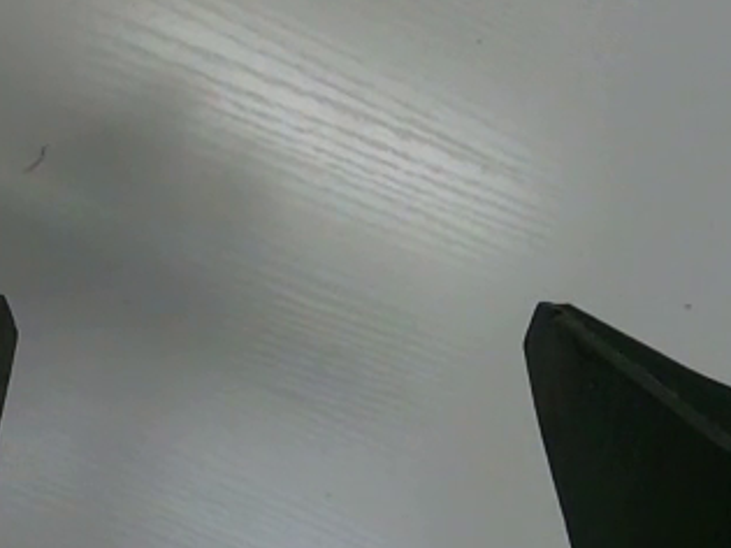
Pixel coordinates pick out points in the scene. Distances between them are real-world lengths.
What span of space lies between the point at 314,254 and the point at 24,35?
0.412ft

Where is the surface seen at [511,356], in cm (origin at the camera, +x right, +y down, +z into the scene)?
(5.4, 3.0, 35.3)

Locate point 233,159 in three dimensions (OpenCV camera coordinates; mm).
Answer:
(-47, -40, 316)

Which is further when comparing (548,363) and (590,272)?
(590,272)

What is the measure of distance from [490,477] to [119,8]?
0.221m

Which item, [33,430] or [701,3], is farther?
[701,3]

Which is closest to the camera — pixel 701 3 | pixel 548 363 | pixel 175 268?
pixel 548 363

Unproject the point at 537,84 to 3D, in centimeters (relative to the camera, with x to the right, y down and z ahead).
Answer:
(6.2, -6.9, 33.5)

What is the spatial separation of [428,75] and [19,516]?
8.48 inches

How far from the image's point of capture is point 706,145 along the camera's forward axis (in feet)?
1.162

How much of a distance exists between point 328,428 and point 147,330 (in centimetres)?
7.6

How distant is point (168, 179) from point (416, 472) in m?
0.144

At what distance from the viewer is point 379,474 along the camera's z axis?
35.1 centimetres

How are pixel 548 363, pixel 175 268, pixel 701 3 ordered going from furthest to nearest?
pixel 701 3 > pixel 175 268 > pixel 548 363

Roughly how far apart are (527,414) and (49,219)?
7.54 inches

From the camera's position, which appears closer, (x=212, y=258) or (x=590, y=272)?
(x=212, y=258)

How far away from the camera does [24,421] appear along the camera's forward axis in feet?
1.043

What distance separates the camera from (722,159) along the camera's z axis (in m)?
0.357

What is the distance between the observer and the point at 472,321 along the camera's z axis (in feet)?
1.139

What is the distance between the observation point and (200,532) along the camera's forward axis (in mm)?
340

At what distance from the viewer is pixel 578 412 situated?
130 mm

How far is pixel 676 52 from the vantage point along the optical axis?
1.130 feet

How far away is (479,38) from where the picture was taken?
32.7 cm
